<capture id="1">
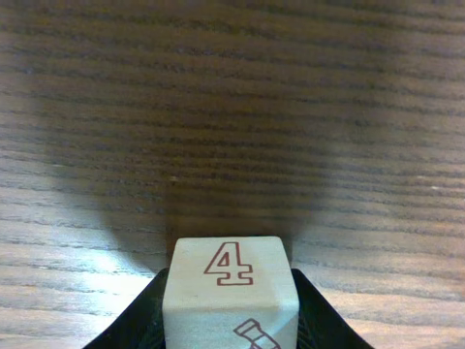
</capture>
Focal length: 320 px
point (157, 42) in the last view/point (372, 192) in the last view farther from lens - Point (372, 192) in the last view.
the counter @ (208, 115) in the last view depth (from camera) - 3.3 inches.
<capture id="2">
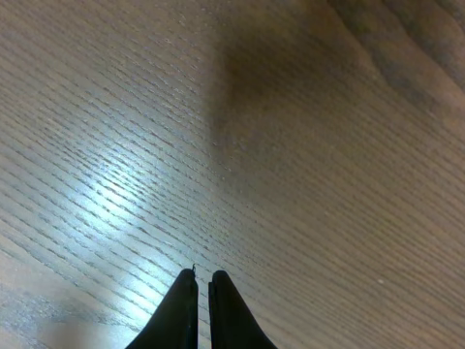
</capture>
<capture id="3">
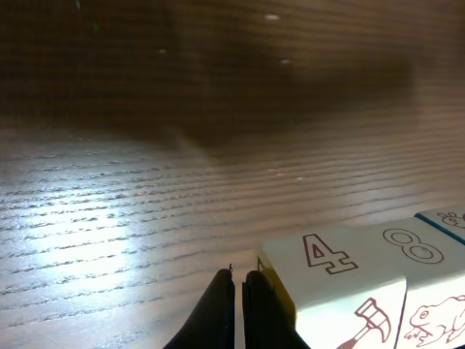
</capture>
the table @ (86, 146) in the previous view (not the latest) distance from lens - 5.9 inches.
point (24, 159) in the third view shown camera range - 4.0 inches.
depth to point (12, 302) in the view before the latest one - 6.7 inches.
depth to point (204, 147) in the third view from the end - 3.4 inches.
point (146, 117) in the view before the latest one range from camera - 5.8 inches.
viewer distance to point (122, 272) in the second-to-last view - 6.7 inches.
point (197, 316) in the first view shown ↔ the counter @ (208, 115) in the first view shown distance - 1.9 inches.
